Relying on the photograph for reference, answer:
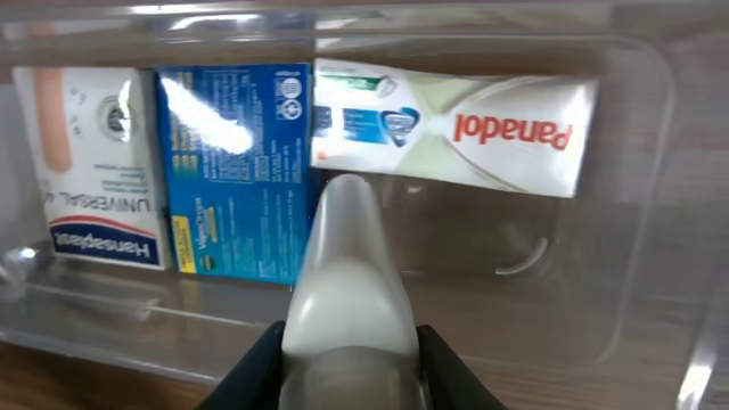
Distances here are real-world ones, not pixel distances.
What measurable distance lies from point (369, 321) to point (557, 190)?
0.12 metres

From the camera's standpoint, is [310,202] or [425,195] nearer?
[310,202]

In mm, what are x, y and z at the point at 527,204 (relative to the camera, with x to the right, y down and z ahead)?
(87, 0, 192)

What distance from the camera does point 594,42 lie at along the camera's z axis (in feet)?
0.55

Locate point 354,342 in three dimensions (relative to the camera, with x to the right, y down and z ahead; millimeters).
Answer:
(-1, 30, 79)

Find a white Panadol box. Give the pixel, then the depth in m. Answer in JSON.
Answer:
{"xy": [456, 126], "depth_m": 0.156}

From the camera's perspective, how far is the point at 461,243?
0.20 meters

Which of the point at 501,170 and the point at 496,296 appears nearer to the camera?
the point at 501,170

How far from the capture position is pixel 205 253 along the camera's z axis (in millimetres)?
200

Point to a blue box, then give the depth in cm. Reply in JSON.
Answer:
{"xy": [234, 165], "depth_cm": 18.2}

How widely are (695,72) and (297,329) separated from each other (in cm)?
20.2

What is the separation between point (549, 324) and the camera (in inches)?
8.10

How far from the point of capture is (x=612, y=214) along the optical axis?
185mm

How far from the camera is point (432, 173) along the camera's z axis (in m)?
0.17

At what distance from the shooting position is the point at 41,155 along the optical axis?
7.73 inches

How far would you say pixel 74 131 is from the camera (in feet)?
0.61

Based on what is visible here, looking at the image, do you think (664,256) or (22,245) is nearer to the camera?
(664,256)

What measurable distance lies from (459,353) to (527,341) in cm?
4.0

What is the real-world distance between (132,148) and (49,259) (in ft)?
0.34

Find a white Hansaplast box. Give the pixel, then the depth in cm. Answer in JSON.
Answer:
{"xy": [95, 161], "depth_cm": 18.8}
